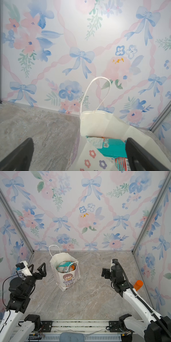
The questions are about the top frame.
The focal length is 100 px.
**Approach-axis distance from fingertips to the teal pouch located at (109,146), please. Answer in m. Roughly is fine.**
0.10 m.

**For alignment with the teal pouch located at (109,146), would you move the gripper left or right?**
Right.

